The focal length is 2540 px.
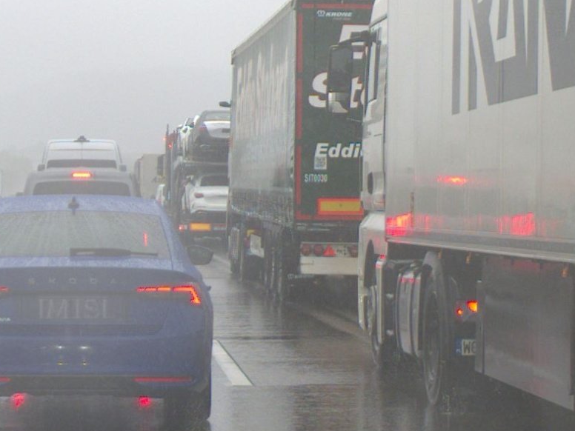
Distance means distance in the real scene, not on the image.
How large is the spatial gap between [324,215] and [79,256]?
16.5 m

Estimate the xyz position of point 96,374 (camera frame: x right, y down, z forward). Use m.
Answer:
(-1.12, 0.92, 14.84)

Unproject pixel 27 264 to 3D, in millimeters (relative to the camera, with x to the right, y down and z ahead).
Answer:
(-1551, 291, 15070)

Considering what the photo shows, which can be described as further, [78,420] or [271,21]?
[271,21]

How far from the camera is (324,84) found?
31245 mm

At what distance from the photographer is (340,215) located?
3124 centimetres

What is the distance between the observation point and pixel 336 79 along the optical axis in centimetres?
3118

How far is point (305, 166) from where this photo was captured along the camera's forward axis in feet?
102

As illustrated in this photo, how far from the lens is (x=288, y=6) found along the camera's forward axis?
31129 mm

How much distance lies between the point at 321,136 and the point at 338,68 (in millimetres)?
909

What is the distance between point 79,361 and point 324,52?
54.7 feet

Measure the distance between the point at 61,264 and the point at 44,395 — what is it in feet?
2.58

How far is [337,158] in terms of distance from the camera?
31.2 m

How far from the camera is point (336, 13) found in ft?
102

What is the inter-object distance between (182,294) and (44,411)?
3.52 ft

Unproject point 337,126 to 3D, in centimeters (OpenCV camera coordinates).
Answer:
(61, -108, 3118)

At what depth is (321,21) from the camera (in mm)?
30889

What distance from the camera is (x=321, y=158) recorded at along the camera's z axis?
31.2 metres

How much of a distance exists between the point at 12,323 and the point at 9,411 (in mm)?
509

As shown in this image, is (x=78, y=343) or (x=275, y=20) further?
(x=275, y=20)
